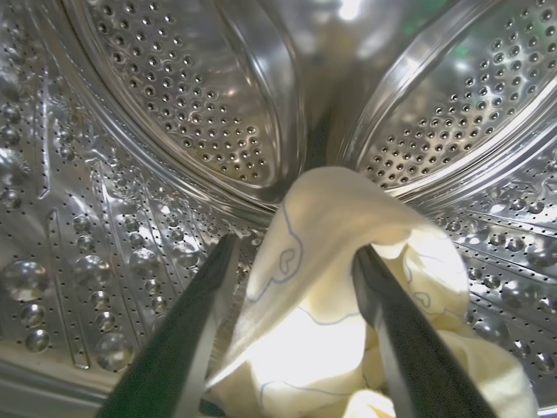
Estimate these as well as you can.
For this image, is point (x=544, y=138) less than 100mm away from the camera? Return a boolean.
false
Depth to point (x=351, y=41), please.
approx. 23.3cm
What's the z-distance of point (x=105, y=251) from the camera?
approx. 20.9cm
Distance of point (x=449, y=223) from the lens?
approx. 26.6cm
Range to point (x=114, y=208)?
approx. 22.7cm
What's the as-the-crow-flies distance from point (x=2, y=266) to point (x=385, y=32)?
approx. 30.7cm
